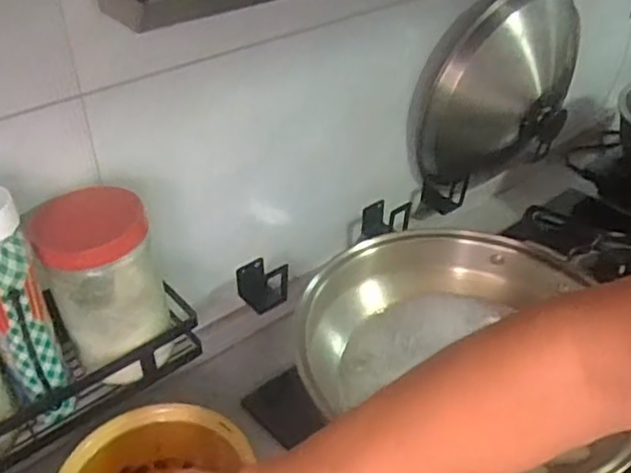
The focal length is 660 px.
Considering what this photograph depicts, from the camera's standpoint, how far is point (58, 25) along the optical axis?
0.548 meters

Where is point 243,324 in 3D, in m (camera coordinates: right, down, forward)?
(-0.089, 0.110, 0.823)

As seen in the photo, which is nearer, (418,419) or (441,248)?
(418,419)

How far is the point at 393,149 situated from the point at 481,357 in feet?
1.988

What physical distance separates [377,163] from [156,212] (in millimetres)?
386

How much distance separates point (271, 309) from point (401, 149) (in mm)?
306

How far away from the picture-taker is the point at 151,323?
61.2 centimetres

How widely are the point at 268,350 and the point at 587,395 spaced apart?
0.548 metres

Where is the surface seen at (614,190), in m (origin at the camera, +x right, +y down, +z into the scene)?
(0.518, -0.079, 1.136)

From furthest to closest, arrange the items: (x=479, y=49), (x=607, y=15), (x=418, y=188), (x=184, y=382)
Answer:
(x=607, y=15) → (x=418, y=188) → (x=479, y=49) → (x=184, y=382)

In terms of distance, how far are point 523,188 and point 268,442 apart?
62.1 centimetres

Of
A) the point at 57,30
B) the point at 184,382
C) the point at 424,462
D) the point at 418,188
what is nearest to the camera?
the point at 424,462

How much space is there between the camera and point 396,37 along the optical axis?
0.792 metres

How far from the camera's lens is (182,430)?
70.7 cm

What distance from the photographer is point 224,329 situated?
31.92 inches

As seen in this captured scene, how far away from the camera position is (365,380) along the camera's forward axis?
28.41 inches

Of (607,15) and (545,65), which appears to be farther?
(607,15)

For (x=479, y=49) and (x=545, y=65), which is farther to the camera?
(x=545, y=65)

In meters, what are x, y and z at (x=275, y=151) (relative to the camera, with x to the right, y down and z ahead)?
(-0.054, -0.114, 0.897)

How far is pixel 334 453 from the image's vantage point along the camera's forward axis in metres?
0.406

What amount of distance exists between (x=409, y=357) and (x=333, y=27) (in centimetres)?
38.0

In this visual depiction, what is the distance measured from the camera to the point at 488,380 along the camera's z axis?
1.202 ft

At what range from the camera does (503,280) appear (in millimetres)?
786
